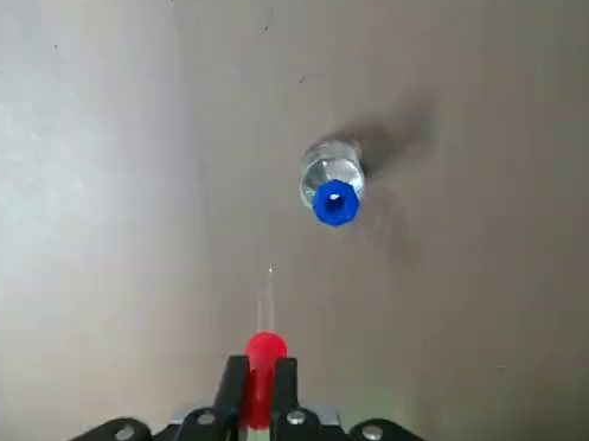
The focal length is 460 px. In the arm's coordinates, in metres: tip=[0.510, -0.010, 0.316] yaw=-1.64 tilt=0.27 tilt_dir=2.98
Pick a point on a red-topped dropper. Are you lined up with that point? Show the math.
Red-topped dropper: at (266, 346)
Going straight down, the gripper lands at: (268, 344)
Offset right in the picture ≈ 0.000 m
Offset up in the picture ≈ 0.004 m
Picture right, in the arm's axes = (cos(yaw), sin(yaw)) = (cos(-1.64), sin(-1.64)) = (-0.069, -0.998)
Picture up, in the arm's axes = (-sin(yaw), cos(yaw)) = (0.998, -0.069)
Move = offset right · picture right + offset up · picture up = 0.000 · (-0.069, -0.998) + 0.004 · (0.998, -0.069) = (0.004, 0.000) m
Target = tip + move = (0.510, -0.010) + (0.004, 0.000) = (0.514, -0.010) m
Distance to move = √(0.004² + 0.000²) = 0.004 m
Lined up (within 0.02 m)? 0.004 < 0.02, so yes
